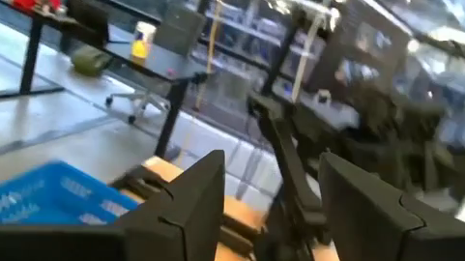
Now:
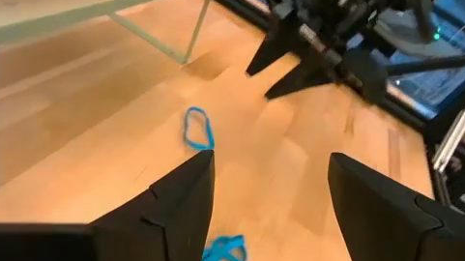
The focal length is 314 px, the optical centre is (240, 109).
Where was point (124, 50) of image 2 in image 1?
out of view
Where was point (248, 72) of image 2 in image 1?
moved
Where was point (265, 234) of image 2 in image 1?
out of view
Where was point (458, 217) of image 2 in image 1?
on the gripper
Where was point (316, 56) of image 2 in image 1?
moved
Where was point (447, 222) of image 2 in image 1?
on the gripper
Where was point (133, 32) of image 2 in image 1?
out of view
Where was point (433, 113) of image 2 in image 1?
out of view
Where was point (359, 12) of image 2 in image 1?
moved
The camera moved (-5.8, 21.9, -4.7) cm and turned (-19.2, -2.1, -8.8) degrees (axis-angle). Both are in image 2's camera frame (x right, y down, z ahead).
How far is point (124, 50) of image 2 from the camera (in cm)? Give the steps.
Same point in image 1: out of view, so can't triangulate
Depth by eye ≈ 45.6 cm
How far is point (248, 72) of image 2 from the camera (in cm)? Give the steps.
Same point in image 1: it moved, so can't triangulate
Depth by eye ≈ 36.7 cm
